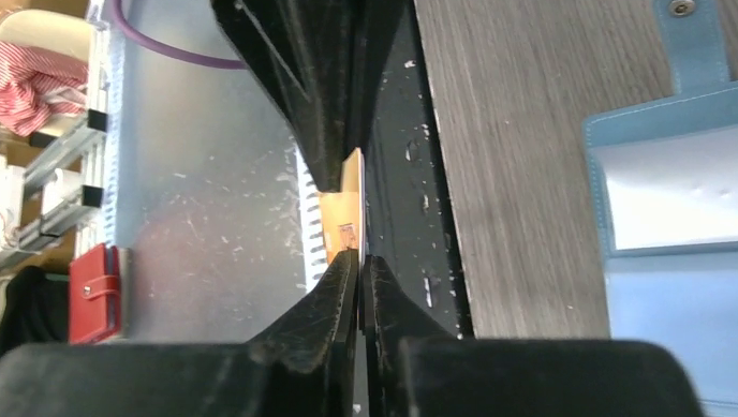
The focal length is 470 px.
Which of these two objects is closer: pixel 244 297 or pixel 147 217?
pixel 244 297

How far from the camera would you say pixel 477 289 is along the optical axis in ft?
0.922

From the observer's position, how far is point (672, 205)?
214 mm

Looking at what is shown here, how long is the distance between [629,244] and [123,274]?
0.535 meters

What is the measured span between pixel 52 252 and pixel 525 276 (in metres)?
0.807

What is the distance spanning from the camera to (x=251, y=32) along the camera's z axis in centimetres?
16.7

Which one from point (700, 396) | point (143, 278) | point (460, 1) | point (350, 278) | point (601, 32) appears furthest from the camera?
point (143, 278)

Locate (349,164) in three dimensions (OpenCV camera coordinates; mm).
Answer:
(-7, -15, 162)

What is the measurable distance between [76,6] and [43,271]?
240.4cm

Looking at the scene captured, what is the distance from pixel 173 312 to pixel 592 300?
40.3 cm

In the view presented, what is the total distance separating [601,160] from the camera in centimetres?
23.5

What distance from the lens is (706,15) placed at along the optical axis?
0.631 feet

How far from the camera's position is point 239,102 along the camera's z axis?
0.465m

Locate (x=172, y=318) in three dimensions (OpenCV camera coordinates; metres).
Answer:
(-0.203, 0.114, 0.477)

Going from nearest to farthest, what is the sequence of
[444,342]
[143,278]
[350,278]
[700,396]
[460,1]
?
[444,342], [350,278], [700,396], [460,1], [143,278]

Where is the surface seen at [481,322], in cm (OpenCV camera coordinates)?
(6.7, 6.8, 27.6)

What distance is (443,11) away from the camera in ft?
1.086

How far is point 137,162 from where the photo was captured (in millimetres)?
584

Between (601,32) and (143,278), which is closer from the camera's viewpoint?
(601,32)

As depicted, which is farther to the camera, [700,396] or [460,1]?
[460,1]

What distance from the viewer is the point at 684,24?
19.9cm

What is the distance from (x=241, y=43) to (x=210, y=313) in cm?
33.2

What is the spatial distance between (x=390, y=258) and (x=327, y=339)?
0.247 m
